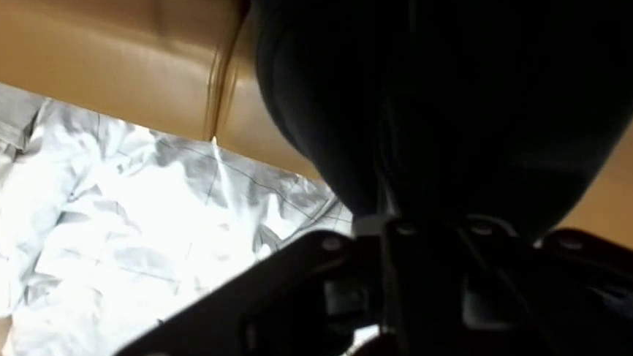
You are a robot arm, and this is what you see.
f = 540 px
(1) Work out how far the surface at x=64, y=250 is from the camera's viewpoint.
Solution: approx. 41.3 inches
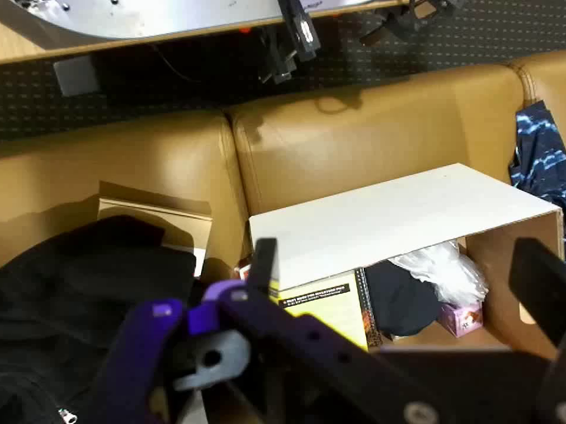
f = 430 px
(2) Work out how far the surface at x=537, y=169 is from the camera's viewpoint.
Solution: approx. 33.2 inches
